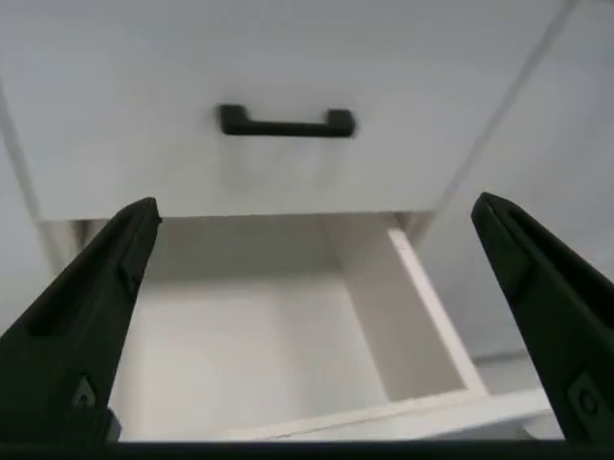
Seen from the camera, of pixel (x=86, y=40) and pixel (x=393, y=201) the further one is pixel (x=393, y=201).
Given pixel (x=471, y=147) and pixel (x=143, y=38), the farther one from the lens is pixel (x=471, y=147).
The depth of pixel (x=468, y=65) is 28.0 cm.
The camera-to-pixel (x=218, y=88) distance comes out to 24.9 cm.
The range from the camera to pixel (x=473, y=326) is 66.3 cm.
